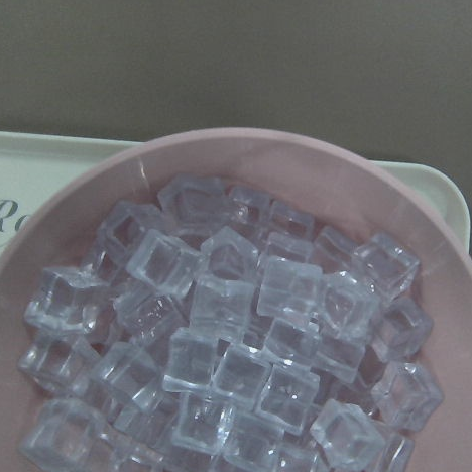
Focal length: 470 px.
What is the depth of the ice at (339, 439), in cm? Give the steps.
Real size ≈ 2.5 cm
Endpoints: (325, 454), (366, 415)
Apparent size = √((366 − 325)² + (454 − 415)²) = 57 px
Distance = focal length × real size / apparent size = 470 × 2.5 / 57 = 20.6 cm
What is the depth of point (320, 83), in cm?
26.7
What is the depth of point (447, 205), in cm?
27.2
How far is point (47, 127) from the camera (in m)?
0.256
